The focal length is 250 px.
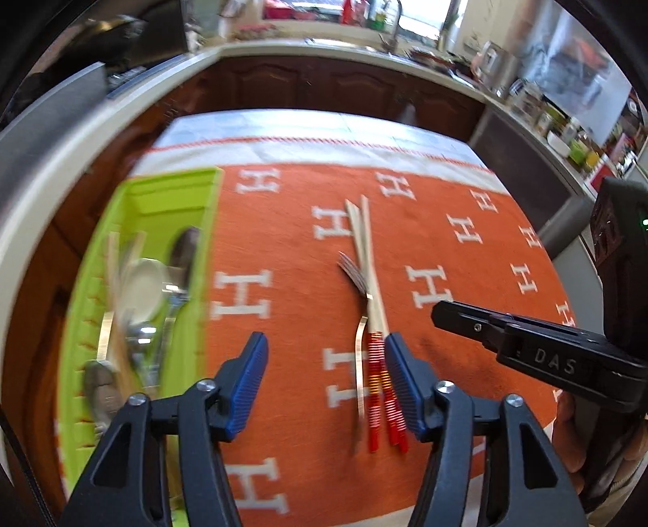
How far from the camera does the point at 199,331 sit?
150 millimetres

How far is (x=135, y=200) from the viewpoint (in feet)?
0.685

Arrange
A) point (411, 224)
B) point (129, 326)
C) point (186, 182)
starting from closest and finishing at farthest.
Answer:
point (129, 326) → point (186, 182) → point (411, 224)

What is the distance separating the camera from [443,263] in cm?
24.8

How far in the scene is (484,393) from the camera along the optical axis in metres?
0.175

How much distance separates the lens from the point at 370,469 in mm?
137

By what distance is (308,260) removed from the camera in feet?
0.738

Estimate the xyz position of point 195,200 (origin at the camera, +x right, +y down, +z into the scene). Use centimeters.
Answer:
(-13.5, -7.9, 23.2)

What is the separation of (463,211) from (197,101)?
75.0 centimetres

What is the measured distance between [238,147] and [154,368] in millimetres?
306

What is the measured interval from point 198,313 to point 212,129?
36.1 cm

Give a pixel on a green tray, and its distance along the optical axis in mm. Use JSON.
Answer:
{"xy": [141, 202], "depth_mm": 214}

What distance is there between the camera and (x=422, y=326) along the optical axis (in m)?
0.205

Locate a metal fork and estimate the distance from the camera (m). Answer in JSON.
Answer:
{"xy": [352, 271], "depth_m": 0.220}

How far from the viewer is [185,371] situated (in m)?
0.156

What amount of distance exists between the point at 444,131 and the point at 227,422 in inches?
48.43

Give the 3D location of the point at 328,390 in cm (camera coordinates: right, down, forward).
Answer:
(0.4, 8.3, 16.8)

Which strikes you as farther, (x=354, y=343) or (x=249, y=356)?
(x=354, y=343)

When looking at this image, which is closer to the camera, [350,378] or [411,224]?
[350,378]
